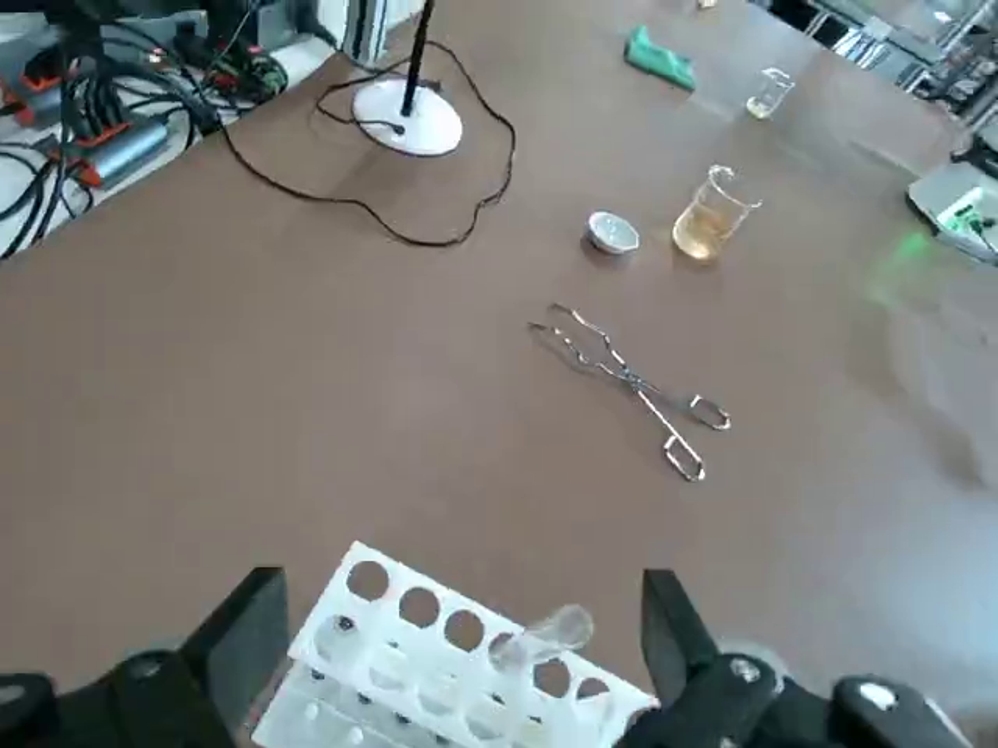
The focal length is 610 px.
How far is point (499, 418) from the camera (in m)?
0.55
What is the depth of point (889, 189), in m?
1.18
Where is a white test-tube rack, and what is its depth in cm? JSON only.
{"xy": [376, 678], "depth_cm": 31.4}
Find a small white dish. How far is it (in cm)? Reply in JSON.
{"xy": [612, 234], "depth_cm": 74.8}
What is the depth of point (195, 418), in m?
0.46
